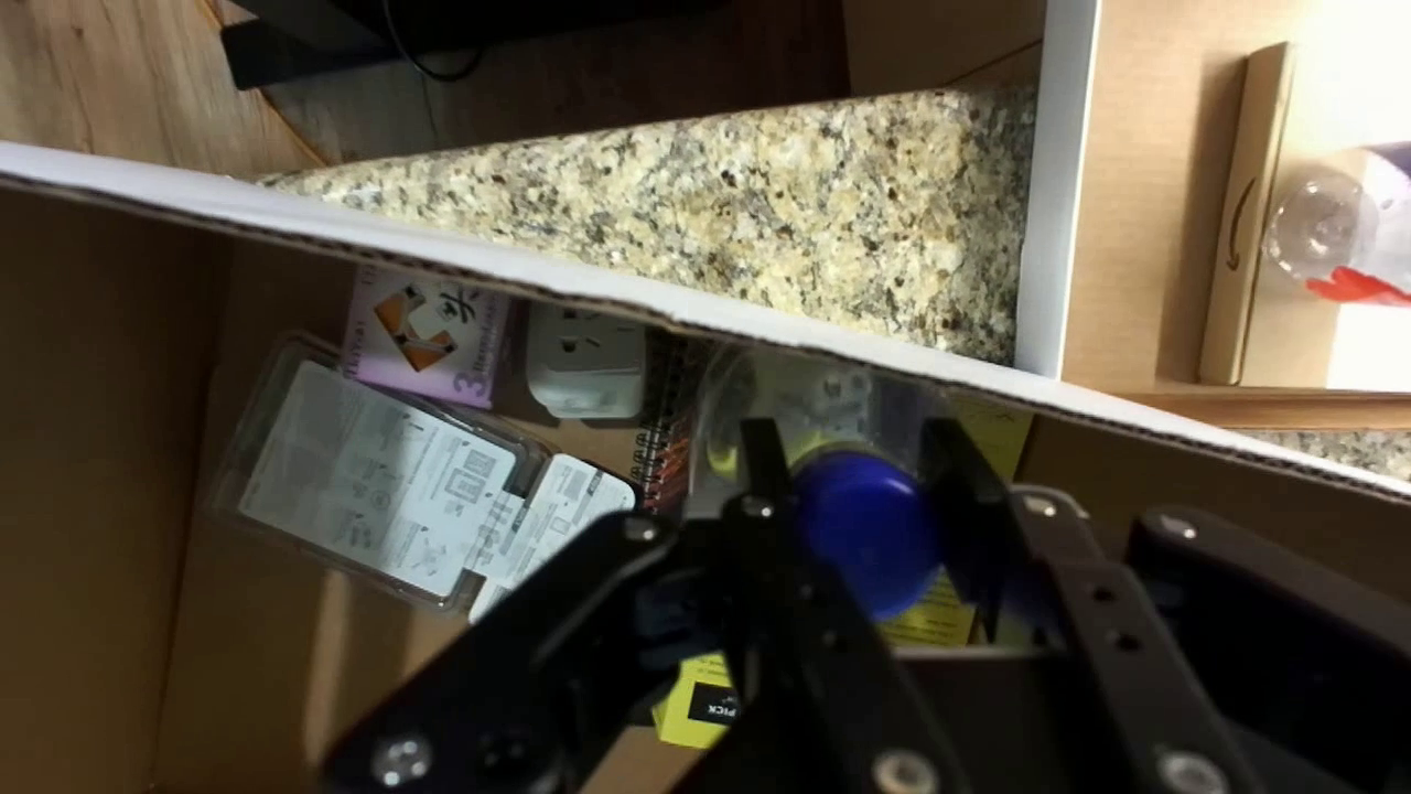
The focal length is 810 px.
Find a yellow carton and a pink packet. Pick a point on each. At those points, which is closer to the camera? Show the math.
Yellow carton: at (699, 711), depth ≈ 39.3 cm
Pink packet: at (424, 332), depth ≈ 32.4 cm
Comparison: 32.4 < 39.3
Closer: pink packet
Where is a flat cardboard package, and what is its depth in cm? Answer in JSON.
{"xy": [1258, 156], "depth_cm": 39.0}
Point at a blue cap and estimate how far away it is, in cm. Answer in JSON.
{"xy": [871, 553], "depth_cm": 15.2}
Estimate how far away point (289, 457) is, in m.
0.367
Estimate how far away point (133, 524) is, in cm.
34.5
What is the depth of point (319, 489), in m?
0.371
